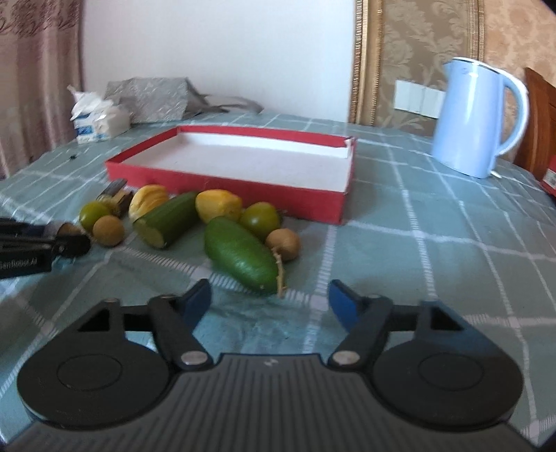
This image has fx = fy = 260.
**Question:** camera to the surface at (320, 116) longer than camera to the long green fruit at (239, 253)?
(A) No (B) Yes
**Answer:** (B) Yes

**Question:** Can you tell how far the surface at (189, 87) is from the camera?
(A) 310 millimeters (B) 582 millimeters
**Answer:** (B) 582 millimeters

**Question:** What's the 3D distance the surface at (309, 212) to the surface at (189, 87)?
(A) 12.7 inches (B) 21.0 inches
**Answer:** (B) 21.0 inches

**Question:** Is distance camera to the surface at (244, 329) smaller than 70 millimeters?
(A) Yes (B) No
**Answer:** (B) No

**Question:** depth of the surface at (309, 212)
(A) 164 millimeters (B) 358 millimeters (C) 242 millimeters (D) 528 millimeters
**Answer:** (C) 242 millimeters

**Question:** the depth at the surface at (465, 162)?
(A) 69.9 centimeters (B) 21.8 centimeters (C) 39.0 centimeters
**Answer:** (C) 39.0 centimeters

